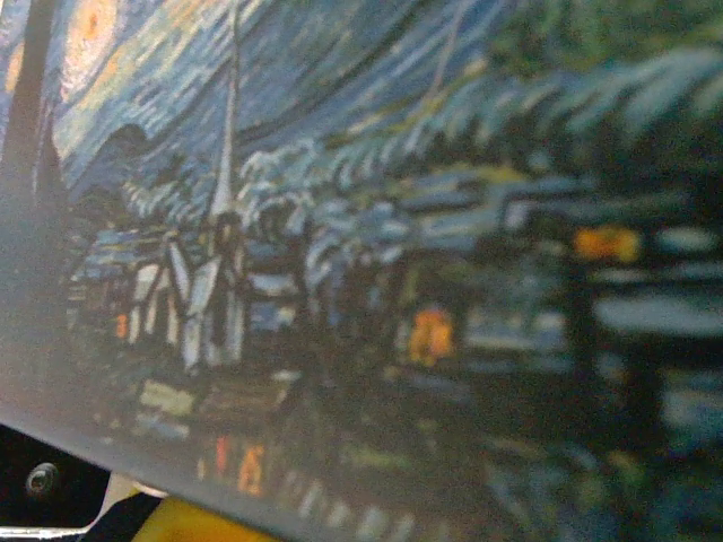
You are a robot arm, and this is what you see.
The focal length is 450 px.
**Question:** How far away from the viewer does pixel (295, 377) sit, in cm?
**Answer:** Close to 6.7 cm.

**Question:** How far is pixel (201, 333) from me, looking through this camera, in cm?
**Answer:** Roughly 8.0 cm.

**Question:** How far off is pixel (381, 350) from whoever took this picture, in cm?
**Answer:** 6.1 cm from the camera.

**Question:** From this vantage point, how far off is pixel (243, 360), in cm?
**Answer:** Close to 7.4 cm.

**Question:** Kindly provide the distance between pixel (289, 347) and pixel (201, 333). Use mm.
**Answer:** Around 21 mm, point to point.

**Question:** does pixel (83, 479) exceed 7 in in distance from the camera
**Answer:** no

